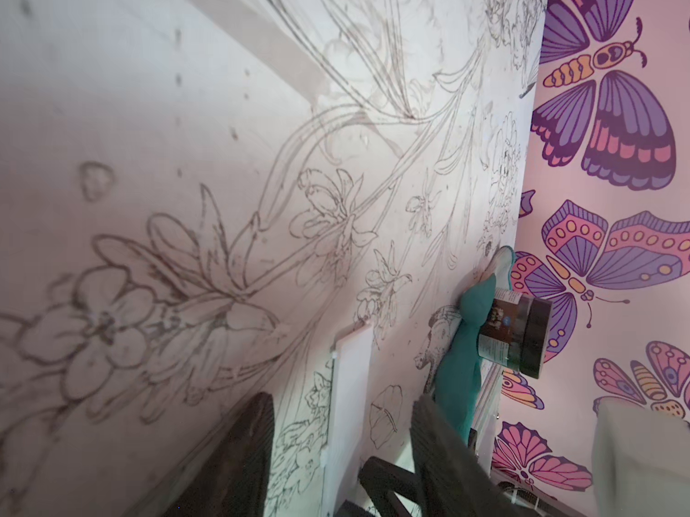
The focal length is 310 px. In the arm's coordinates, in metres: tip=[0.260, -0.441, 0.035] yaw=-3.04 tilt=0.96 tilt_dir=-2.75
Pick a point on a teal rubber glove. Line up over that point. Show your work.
Teal rubber glove: at (457, 375)
Spot straight below the gripper: (295, 384)
Offset right in the picture ≈ 0.150 m
Offset up in the picture ≈ -0.077 m (as if seen from straight overhead; perspective puts the point's pixel above the landing spot)
Picture right, in the arm's axes = (cos(yaw), sin(yaw)) = (cos(-3.04), sin(-3.04)) = (-0.995, -0.101)
Picture up, in the arm's axes = (-sin(yaw), cos(yaw)) = (0.101, -0.995)
Move = offset right × picture right + offset up × picture up = 0.150 × (-0.995, -0.101) + (-0.077) × (0.101, -0.995) = (-0.157, 0.061) m
Target = tip + move = (0.260, -0.441) + (-0.157, 0.061) = (0.103, -0.380) m
Distance to move = √((-0.157)² + 0.061²) = 0.168 m
Lined up before moving (within 0.02 m)? 0.168 ≥ 0.02, so no
